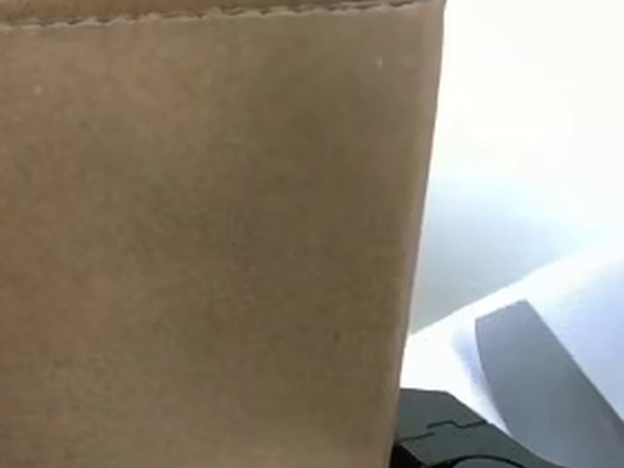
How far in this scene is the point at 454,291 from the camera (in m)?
0.442

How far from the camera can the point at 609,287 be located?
3.060 ft

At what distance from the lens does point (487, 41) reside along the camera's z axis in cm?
37.9

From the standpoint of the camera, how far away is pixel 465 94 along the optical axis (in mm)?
389

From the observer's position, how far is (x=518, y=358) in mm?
900

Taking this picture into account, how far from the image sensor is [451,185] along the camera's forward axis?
0.410 meters
